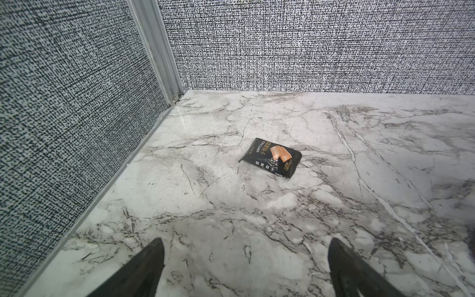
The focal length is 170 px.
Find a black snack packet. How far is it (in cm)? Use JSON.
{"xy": [270, 159], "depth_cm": 22.8}
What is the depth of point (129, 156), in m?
0.342
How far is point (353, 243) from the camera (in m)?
0.170
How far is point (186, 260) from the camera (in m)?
0.168
